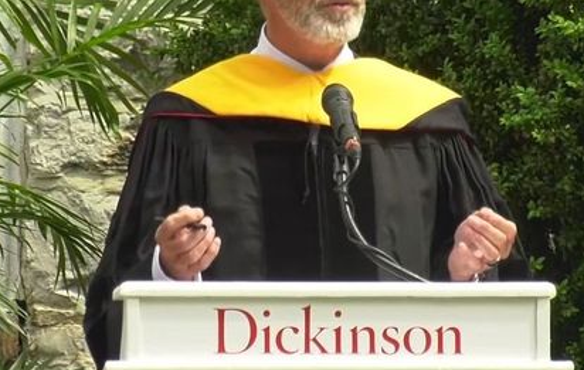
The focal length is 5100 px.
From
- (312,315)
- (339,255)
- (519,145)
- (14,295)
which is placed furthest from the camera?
(14,295)

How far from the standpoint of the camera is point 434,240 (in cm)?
1005

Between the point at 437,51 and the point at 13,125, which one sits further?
the point at 13,125

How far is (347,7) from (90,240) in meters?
3.76

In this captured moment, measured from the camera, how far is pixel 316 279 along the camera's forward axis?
9814 mm

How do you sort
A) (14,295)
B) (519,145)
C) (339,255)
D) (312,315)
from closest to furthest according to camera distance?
1. (312,315)
2. (339,255)
3. (519,145)
4. (14,295)

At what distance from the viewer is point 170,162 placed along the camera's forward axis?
9.96 meters

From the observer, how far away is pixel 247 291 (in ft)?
25.7

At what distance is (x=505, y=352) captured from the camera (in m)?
7.90

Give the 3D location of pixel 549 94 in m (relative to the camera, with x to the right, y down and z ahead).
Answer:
(0.63, -0.22, 12.43)

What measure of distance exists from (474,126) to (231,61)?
95.7 inches

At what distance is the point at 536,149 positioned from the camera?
12.5 metres

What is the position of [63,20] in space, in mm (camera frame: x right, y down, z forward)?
(-622, -447, 13867)

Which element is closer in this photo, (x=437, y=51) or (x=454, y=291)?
(x=454, y=291)

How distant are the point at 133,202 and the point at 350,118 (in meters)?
0.91

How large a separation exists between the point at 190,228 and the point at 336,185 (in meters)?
0.55

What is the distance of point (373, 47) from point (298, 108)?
3.21 m

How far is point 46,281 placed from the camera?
15530 mm

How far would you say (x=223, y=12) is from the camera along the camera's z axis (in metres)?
13.7

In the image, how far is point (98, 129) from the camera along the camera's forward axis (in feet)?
51.3

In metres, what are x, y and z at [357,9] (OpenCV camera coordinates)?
(0.13, -0.34, 9.86)

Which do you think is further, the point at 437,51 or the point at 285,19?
the point at 437,51

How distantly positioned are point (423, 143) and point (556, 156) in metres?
2.28
